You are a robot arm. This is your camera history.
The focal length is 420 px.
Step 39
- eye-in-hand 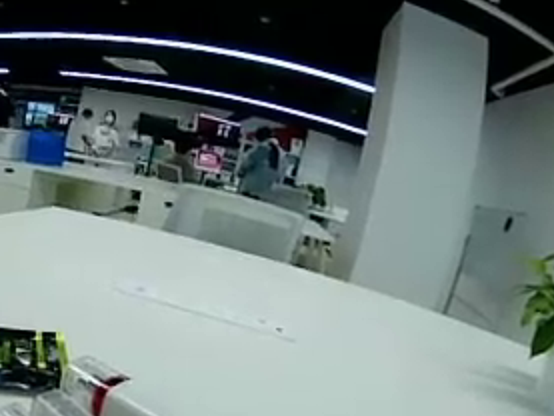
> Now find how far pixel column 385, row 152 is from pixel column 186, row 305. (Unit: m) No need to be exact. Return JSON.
{"answer_m": 2.3}
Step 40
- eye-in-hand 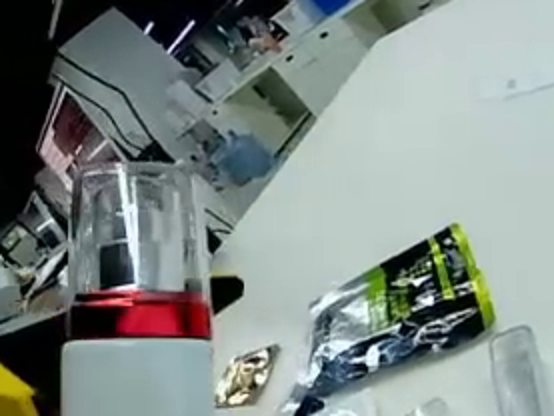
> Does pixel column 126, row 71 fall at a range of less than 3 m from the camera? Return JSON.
{"answer": false}
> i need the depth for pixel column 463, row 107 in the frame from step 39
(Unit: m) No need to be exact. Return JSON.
{"answer_m": 2.6}
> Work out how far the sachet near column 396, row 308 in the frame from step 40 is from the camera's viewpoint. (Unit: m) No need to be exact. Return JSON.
{"answer_m": 0.3}
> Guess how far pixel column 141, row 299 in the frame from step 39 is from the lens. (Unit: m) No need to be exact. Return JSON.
{"answer_m": 0.6}
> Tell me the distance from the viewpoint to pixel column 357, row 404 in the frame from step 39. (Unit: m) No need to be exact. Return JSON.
{"answer_m": 0.5}
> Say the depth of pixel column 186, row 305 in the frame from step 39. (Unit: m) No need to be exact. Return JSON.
{"answer_m": 0.6}
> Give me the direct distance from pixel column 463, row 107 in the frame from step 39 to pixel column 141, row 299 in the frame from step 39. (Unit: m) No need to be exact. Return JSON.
{"answer_m": 2.7}
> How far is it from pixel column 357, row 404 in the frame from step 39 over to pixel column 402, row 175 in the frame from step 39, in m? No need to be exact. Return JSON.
{"answer_m": 2.4}
